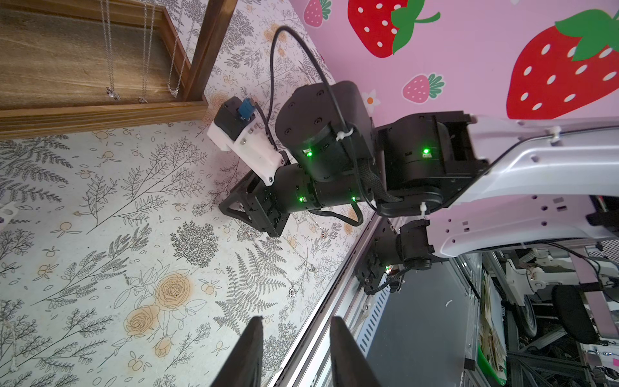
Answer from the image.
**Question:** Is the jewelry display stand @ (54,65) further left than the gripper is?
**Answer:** yep

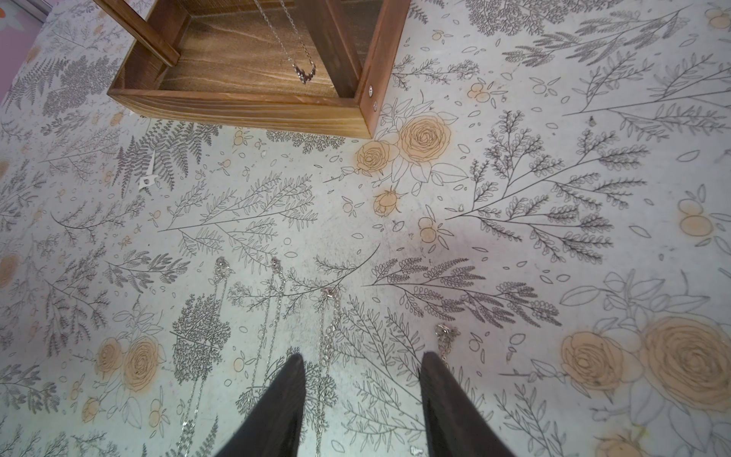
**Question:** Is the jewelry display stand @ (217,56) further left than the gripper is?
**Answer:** yep

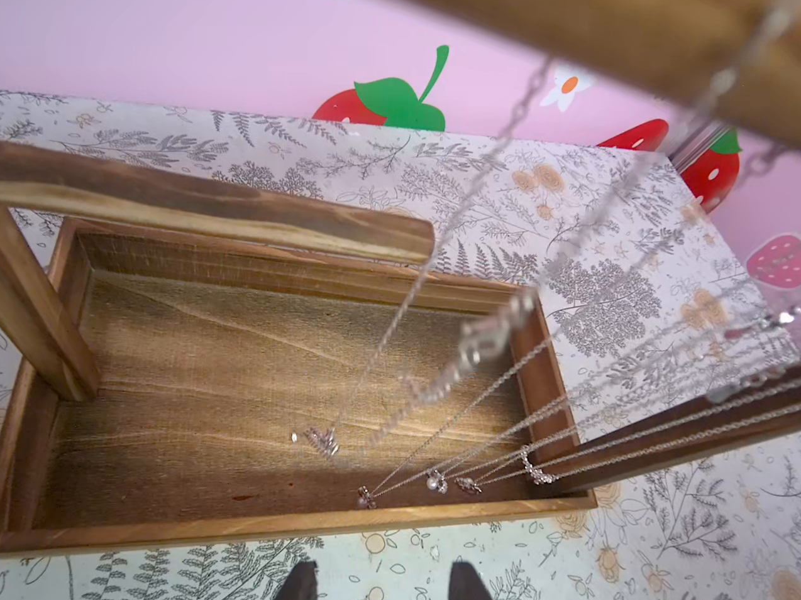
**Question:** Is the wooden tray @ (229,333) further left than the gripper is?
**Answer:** yep

